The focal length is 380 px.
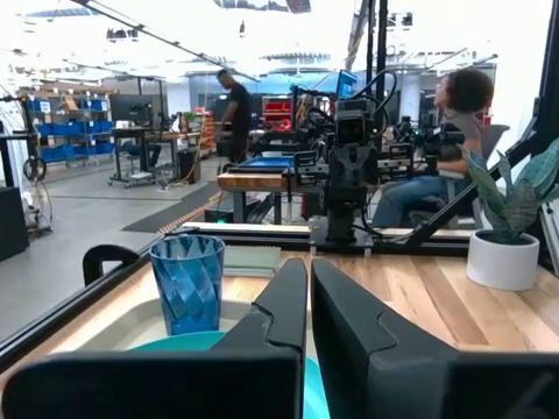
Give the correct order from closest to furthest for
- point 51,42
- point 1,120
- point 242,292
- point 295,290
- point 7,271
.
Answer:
point 295,290, point 242,292, point 7,271, point 1,120, point 51,42

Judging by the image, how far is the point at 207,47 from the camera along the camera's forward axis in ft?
16.860

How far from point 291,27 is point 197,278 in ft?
16.739

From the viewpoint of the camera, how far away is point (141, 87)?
17.401ft

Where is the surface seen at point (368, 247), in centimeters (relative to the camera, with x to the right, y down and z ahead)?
(17.3, 7.4, 73.3)

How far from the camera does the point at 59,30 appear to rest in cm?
495.1

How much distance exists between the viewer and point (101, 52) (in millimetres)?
5141

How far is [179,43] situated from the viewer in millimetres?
5118

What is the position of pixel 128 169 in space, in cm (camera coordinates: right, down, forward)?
(-231.1, -61.5, 578.6)

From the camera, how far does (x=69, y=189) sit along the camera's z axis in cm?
535.0

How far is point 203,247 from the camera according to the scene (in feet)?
1.567

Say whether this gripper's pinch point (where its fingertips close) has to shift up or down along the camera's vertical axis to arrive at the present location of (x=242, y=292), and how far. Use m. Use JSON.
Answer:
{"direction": "down", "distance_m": 0.110}

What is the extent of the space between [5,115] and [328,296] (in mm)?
4935

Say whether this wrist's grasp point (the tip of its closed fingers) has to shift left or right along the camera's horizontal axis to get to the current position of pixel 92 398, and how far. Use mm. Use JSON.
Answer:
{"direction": "left", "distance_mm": 28}

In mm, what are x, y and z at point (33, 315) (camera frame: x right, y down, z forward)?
(-1463, 633, 2223)

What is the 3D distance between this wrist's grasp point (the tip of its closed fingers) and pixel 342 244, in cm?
64.6

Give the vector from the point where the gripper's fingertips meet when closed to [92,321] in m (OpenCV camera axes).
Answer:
(-0.263, 0.131, 0.396)

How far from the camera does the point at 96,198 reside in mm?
5005

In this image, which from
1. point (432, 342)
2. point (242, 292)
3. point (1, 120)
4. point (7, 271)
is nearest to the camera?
point (432, 342)

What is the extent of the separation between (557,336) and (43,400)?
57.5 cm

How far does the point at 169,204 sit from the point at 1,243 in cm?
189.2

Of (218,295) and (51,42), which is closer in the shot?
(218,295)

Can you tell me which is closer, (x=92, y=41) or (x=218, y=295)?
(x=218, y=295)

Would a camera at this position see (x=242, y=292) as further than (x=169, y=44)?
No

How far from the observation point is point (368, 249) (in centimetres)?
73.3

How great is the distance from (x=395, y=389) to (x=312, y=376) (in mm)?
356

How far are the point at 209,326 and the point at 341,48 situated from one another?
507.0cm
